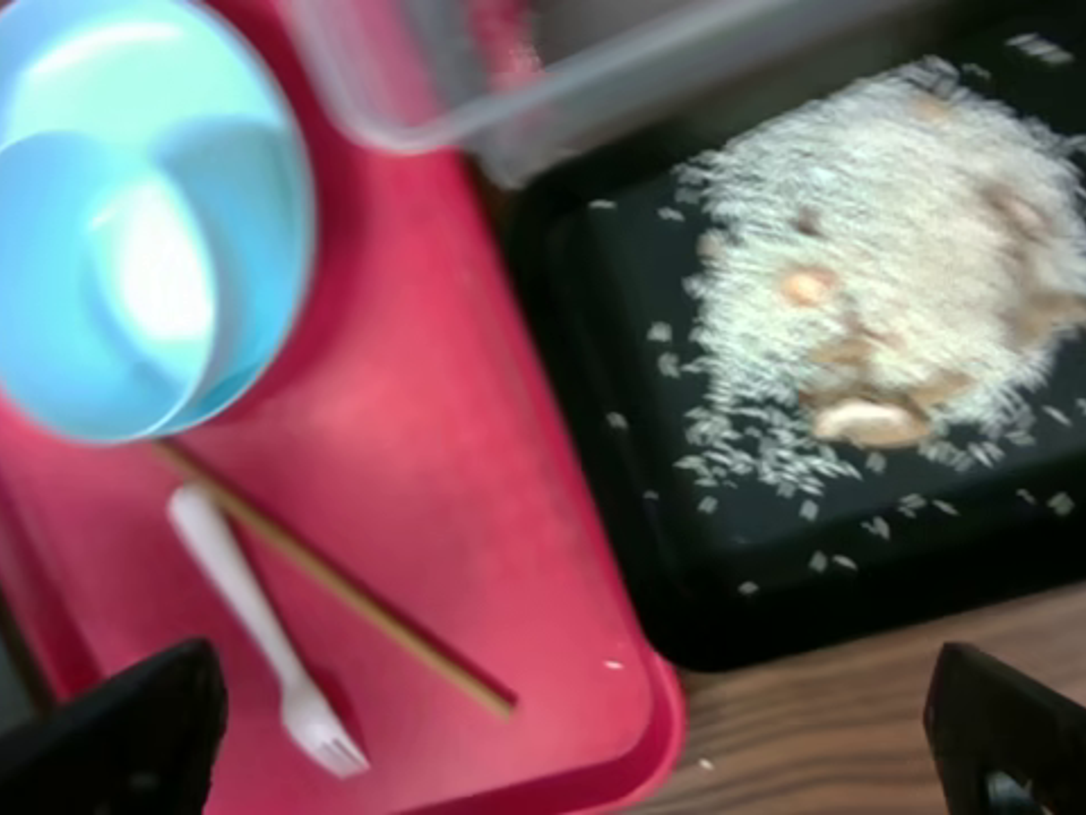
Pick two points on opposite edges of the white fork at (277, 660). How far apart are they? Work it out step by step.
Physical span ≈ 15.5 cm
Endpoints: (177, 492), (344, 774)
Apparent span = √((344 - 177)² + (774 - 492)²) = 328 px
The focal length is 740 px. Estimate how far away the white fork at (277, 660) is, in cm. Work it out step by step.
Distance = focal length · physical span / apparent span = 740 · 15.5 / 328 = 35.0 cm
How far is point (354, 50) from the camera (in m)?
0.190
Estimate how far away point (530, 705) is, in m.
0.324
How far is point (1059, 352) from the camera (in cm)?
25.4
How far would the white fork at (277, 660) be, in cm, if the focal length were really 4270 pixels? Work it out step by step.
Distance = focal length · physical span / apparent span = 4270 · 15.5 / 328 = 201.8 cm
